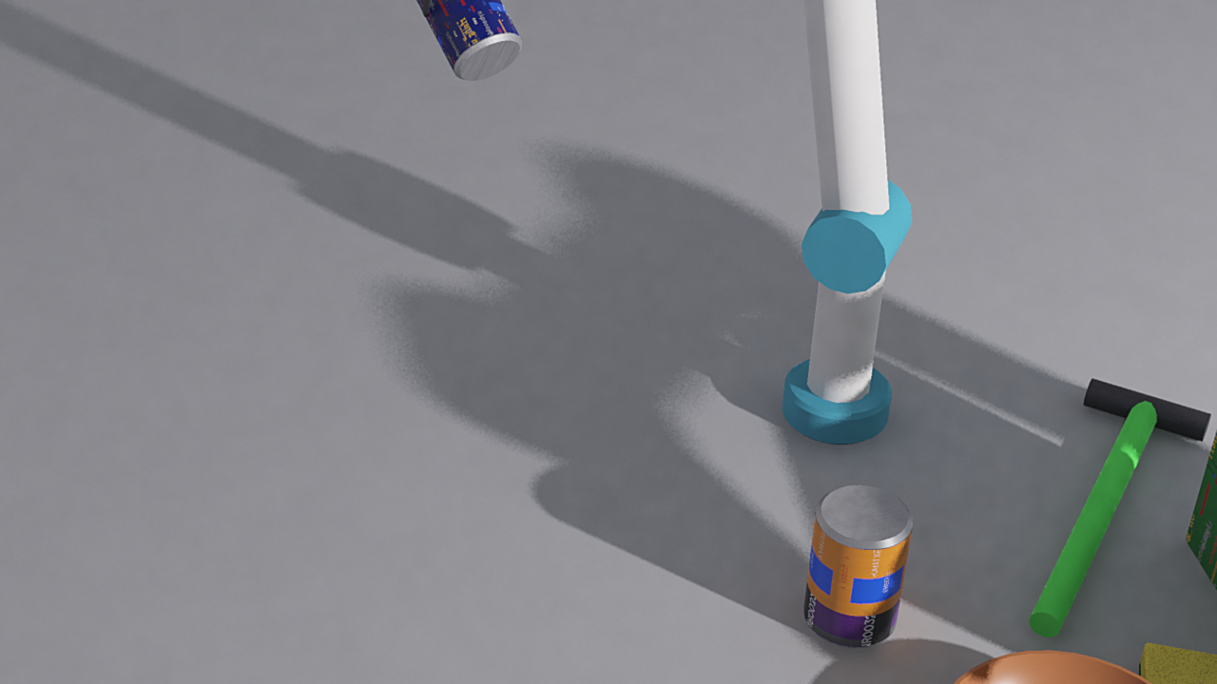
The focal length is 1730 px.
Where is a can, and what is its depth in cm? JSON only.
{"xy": [857, 565], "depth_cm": 130.2}
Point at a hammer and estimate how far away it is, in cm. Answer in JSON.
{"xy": [1109, 489], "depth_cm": 148.4}
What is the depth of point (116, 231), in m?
1.837
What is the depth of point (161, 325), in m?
1.695
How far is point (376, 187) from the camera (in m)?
1.927
